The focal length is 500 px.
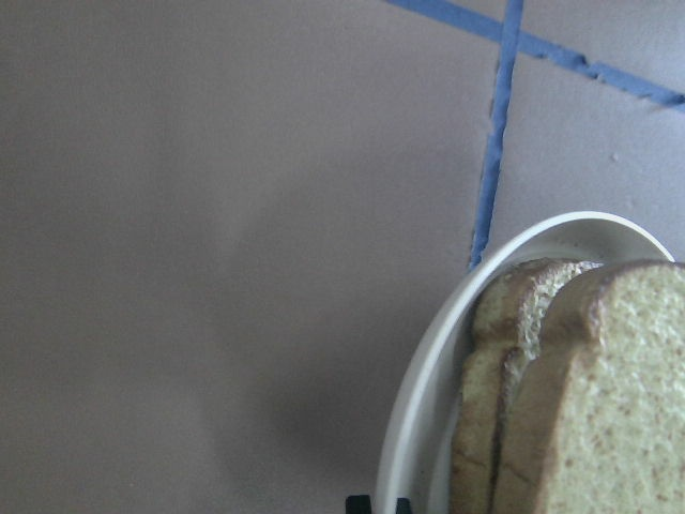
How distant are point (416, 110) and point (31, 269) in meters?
0.16

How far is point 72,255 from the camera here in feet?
0.57

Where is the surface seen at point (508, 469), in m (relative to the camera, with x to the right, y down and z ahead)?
(0.045, 0.057, 0.136)

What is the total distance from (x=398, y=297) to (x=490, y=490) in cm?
9.8

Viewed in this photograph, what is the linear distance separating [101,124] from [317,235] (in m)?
0.09

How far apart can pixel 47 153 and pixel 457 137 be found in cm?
16.7

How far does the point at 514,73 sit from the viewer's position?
0.790 feet

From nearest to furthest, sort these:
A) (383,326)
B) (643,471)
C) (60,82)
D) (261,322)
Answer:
(643,471), (60,82), (261,322), (383,326)

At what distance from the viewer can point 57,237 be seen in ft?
0.56

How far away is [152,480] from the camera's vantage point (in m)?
0.19

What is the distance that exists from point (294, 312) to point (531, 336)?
94mm

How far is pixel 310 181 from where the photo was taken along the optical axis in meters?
0.20

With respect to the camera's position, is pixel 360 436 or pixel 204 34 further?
pixel 360 436

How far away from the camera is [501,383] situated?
15.0 centimetres

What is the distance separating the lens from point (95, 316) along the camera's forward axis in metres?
0.18

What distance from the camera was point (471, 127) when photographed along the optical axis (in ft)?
0.77

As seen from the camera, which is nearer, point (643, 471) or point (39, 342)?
point (643, 471)

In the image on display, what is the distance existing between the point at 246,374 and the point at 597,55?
0.24 metres

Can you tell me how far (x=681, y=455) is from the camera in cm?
14.2

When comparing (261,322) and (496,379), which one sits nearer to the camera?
(496,379)

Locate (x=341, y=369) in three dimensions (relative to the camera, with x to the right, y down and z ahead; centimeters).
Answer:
(0.0, 4.8, 21.6)

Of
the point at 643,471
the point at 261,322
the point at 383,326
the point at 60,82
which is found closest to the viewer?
the point at 643,471

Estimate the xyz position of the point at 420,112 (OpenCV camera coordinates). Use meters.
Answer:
(0.034, -0.066, 0.223)
